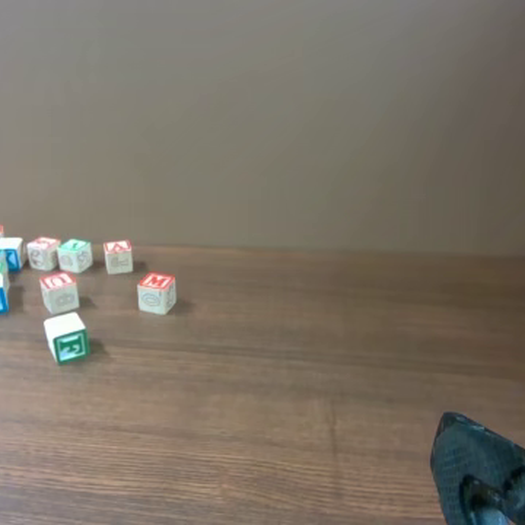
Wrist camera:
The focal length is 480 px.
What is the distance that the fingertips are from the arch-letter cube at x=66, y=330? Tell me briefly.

Looks like 33.5 centimeters.

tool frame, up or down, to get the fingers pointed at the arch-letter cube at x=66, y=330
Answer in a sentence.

Move down.

